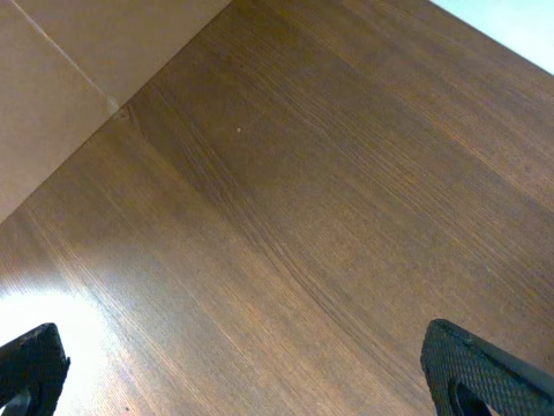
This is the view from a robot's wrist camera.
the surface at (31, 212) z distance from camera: 53.1 cm
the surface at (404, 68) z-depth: 52.6 cm
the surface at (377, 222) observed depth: 47.7 cm
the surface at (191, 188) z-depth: 51.4 cm
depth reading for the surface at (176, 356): 46.1 cm
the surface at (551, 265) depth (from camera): 44.6 cm
